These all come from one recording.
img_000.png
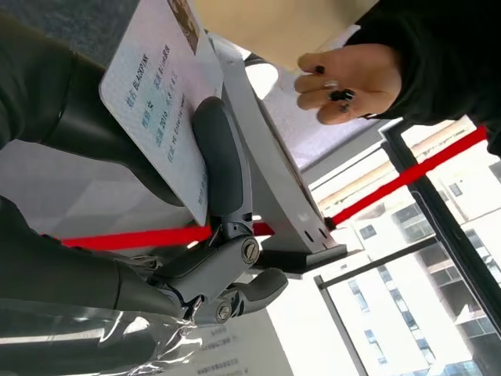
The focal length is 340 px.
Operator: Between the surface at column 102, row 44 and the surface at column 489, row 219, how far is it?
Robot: Around 3.18m.
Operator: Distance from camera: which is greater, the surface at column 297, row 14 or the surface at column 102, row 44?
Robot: I think the surface at column 102, row 44.
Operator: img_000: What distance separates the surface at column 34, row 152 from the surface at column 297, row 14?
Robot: They're about 1.61m apart.
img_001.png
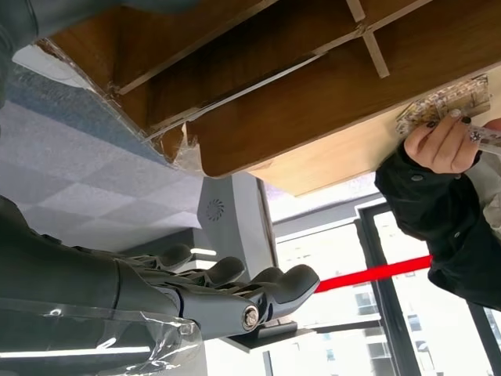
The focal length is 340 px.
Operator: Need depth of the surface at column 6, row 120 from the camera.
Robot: Somewhere near 1.41m.
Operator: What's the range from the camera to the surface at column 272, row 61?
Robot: I'd say 0.14m.
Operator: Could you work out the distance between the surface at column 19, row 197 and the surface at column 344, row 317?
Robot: Best guess: 3.07m.
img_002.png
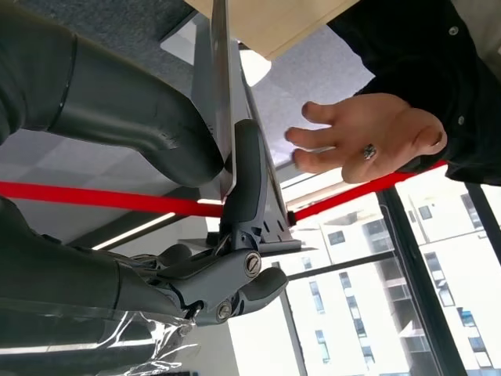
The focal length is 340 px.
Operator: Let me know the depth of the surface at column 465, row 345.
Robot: Close to 2.83m.
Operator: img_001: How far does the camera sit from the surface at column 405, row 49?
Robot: Estimated at 0.14m.
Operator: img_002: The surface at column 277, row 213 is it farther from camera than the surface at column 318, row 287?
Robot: nope
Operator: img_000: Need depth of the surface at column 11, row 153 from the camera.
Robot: The surface at column 11, row 153 sits about 1.53m away.
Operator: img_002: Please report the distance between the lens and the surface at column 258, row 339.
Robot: I'd estimate 3.16m.
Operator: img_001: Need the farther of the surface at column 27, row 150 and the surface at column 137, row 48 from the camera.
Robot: The surface at column 27, row 150, it's more distant.
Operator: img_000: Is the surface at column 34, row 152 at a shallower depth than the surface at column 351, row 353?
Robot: yep
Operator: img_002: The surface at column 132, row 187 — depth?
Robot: Its depth is about 3.09m.
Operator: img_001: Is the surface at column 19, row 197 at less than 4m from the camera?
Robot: yep
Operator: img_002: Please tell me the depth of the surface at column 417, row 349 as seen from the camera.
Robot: The camera is 3.02m from the surface at column 417, row 349.
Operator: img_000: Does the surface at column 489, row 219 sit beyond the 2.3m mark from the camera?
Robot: yep
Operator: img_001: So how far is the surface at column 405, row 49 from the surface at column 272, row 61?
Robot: approx 0.05m
